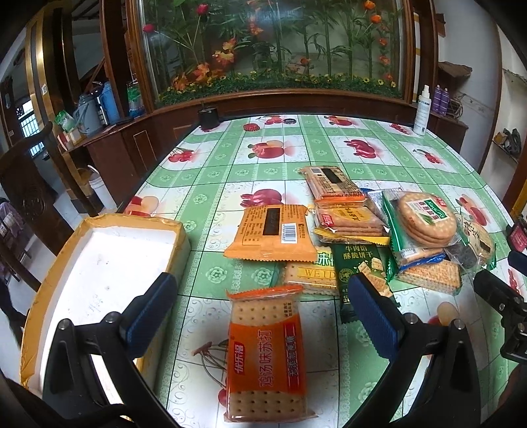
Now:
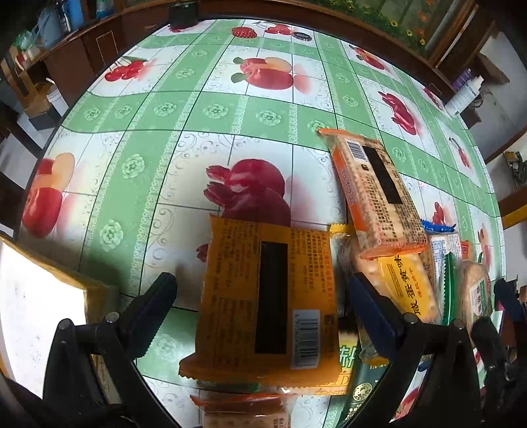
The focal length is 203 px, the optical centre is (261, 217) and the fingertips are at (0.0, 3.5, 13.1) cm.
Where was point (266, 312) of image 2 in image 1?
[269, 225]
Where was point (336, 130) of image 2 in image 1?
[306, 167]
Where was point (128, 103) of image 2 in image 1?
[190, 173]
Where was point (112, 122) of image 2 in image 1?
[181, 182]
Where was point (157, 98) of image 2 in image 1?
[207, 170]
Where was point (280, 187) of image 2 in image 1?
[279, 197]
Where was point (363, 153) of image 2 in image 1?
[320, 171]
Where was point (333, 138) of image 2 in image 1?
[305, 171]
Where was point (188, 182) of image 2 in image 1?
[232, 202]
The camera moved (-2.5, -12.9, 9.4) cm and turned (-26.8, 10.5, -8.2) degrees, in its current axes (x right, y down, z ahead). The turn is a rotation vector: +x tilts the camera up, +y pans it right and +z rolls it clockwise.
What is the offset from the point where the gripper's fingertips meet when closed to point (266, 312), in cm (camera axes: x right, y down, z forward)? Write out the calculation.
Same point in image 1: (269, 225)
Lens distortion: small
With the camera's turn undone = (269, 225) rotated by (26.8, -10.5, 8.2) degrees = (236, 122)
Parallax in y = 122 − 312 = -190 px
Pixels from centre = 122 − 217 = -95 px
Depth = (focal length × move down − pixels from centre × move ahead) ÷ parallax = (203 × (-12.9) − (-95) × 9.4) ÷ (-190) = (-2618.7 − (-893)) ÷ (-190) = -1725.7 ÷ (-190) = 9.1 cm
Right of the camera ≈ 0.2 cm
Down from the camera ≈ 4.6 cm
Offset = (right, down, depth) − fingertips = (0.2, 4.6, 9.1) − (0.0, 3.5, 13.1) = (0.2, 1.1, -4.0) cm
If I closed now, would that point be between the fingertips? maybe
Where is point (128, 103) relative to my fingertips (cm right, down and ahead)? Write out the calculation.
Same point in image 1: (190, 173)
Lens distortion: too large to triangulate
Depth by eye ≈ 15.6 cm
Right of the camera ≈ -14.1 cm
Down from the camera ≈ -12.1 cm
Offset = (right, down, depth) − fingertips = (-14.1, -12.1, 15.6) − (0.0, 3.5, 13.1) = (-14.1, -15.6, 2.5) cm
If I closed now, would that point be between the fingertips? no
